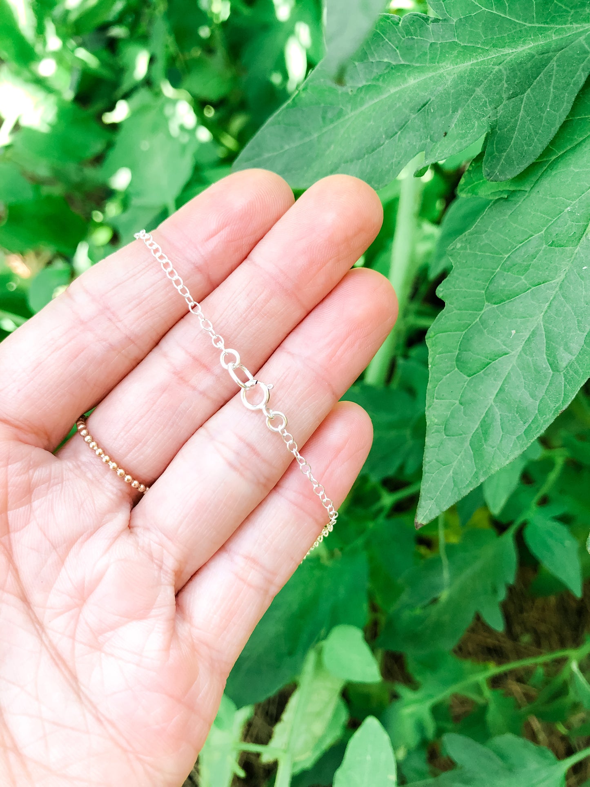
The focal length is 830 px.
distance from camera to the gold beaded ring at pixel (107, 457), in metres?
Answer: 0.163 m
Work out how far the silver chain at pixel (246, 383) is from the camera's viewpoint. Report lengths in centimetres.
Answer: 16.4 cm
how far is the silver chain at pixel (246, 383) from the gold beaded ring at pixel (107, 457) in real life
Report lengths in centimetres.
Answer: 3.1 cm
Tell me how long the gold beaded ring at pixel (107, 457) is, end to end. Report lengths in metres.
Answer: 0.020 m
